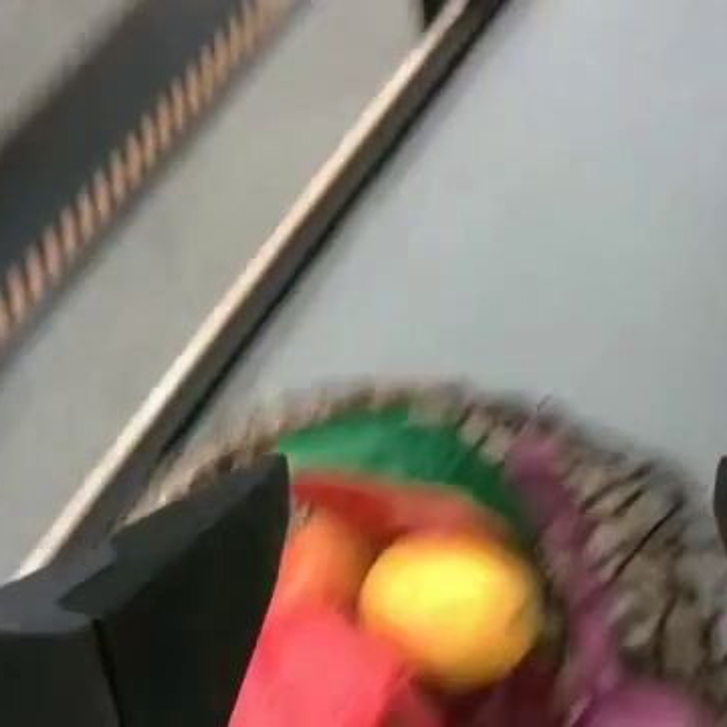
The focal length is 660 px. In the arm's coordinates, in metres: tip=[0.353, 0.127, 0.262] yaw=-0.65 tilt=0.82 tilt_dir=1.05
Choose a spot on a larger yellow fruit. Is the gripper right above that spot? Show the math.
Larger yellow fruit: at (451, 606)
Where the gripper would land: (527, 598)
Error right in the picture ≈ -0.028 m
Error up in the picture ≈ -0.003 m
Picture right, in the arm's axes = (cos(yaw), sin(yaw)) = (cos(-0.65), sin(-0.65)) = (0.796, -0.605)
Picture up, in the arm's axes = (-sin(yaw), cos(yaw)) = (0.605, 0.796)
Move = error right × picture right + error up × picture up = -0.028 × (0.796, -0.605) + (-0.003) × (0.605, 0.796) = (-0.024, 0.015) m
New position = tip + move = (0.353, 0.127) + (-0.024, 0.015) = (0.329, 0.142) m
Length of the move = √((-0.024)² + 0.015²) = 0.028 m
Lined up (within 0.02 m)? 0.028 ≥ 0.02, so no
